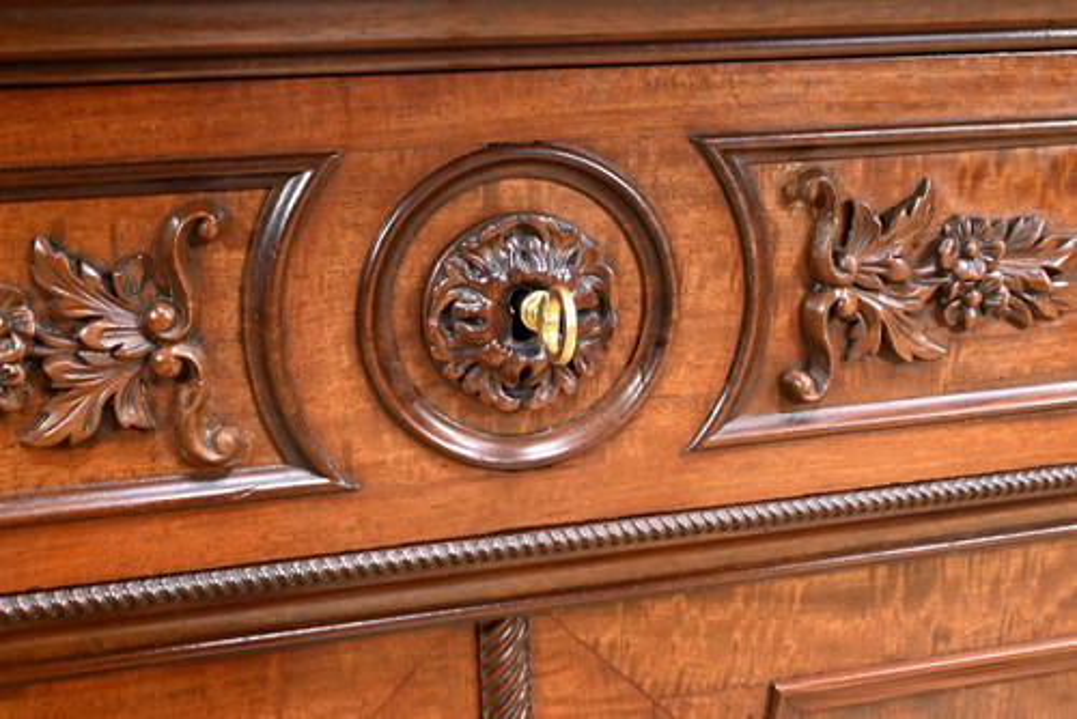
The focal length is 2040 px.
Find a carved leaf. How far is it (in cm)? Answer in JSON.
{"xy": [89, 397], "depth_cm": 62.5}
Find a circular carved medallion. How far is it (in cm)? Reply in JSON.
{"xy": [505, 291], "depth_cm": 65.4}
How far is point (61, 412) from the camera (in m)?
0.624
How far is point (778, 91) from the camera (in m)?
0.661
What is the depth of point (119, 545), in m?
0.643
